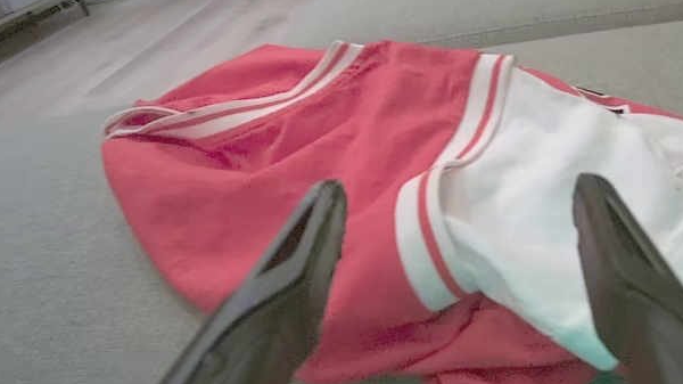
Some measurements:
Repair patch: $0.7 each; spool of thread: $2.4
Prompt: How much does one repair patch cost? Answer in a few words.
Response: $0.7 each

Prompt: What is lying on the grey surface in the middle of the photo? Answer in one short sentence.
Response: A piece of clothing with striped trim is lying on the grey surface.

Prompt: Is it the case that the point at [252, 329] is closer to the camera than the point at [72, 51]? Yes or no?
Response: yes

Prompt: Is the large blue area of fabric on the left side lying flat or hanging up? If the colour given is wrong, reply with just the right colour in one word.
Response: Red

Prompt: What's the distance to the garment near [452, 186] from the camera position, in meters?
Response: The garment near [452, 186] sits about 0.20 meters away.

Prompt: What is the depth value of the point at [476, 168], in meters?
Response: Its depth is about 0.21 meters.

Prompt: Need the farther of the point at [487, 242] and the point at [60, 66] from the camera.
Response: The more distant is the point at [60, 66].

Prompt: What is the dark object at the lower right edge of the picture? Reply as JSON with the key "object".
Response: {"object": "gripper finger"}

